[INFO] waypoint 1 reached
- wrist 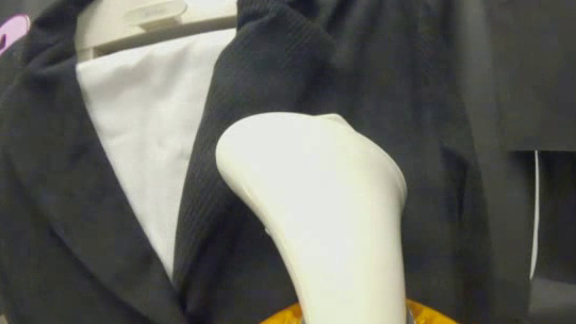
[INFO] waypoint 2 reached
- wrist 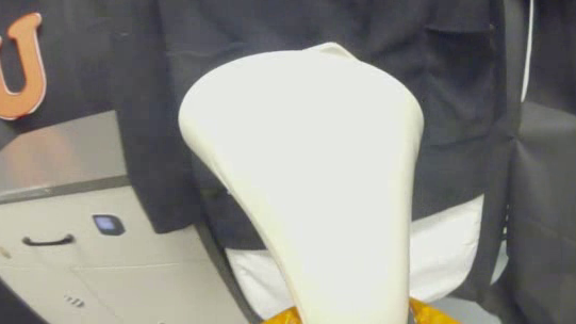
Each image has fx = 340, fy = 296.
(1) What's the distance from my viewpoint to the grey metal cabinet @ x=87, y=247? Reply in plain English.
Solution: Somewhere near 41.5 cm.
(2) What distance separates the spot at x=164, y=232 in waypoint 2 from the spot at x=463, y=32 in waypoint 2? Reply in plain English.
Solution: It's about 41.8 cm.
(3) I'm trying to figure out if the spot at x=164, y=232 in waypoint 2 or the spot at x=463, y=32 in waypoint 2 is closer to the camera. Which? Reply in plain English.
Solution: I'd say the spot at x=463, y=32 in waypoint 2.
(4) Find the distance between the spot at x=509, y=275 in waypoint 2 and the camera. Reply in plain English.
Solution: It's about 95.8 cm away.
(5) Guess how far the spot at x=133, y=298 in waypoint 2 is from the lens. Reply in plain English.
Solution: The spot at x=133, y=298 in waypoint 2 sits about 47.6 cm away.
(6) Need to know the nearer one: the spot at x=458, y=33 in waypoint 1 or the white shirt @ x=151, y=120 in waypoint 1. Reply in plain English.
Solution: The white shirt @ x=151, y=120 in waypoint 1 is closer.
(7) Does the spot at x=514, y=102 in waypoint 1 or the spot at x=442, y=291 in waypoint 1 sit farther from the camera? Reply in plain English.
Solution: The spot at x=514, y=102 in waypoint 1 lies farther out.
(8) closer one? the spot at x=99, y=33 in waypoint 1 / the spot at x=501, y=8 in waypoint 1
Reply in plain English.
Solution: That's the spot at x=99, y=33 in waypoint 1.
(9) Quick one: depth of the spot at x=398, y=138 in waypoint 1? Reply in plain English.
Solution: Looks like 19.4 cm.
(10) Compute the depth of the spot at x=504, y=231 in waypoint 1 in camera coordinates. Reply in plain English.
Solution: About 63.9 cm.
